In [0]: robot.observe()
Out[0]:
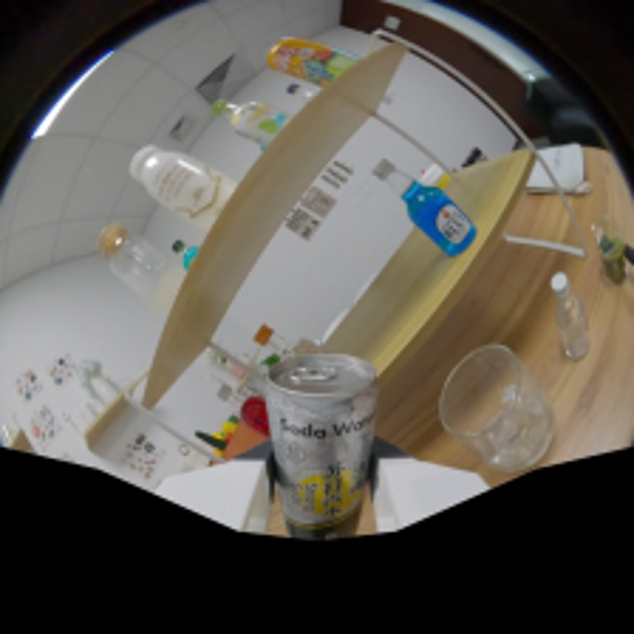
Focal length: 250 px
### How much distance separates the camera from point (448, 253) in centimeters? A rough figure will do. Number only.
19

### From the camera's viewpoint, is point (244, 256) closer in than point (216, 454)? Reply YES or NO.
YES

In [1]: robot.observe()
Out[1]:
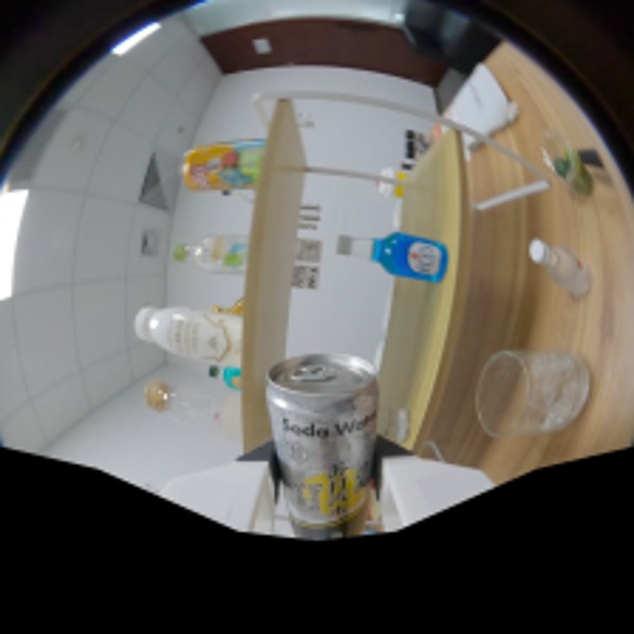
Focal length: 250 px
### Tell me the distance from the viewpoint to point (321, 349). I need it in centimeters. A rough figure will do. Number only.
211

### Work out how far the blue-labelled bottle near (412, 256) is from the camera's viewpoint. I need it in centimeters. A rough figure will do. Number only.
19

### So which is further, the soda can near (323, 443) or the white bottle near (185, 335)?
white bottle

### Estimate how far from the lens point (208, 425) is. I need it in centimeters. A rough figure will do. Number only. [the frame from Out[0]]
107

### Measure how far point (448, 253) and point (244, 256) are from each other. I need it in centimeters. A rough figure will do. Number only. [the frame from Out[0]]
21

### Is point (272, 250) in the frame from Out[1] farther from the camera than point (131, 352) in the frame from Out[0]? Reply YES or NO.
NO

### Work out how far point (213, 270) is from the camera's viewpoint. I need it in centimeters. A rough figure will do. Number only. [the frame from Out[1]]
22

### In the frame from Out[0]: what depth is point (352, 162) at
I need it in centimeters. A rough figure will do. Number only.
169

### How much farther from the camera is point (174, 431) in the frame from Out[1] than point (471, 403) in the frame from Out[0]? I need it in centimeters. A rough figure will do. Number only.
114

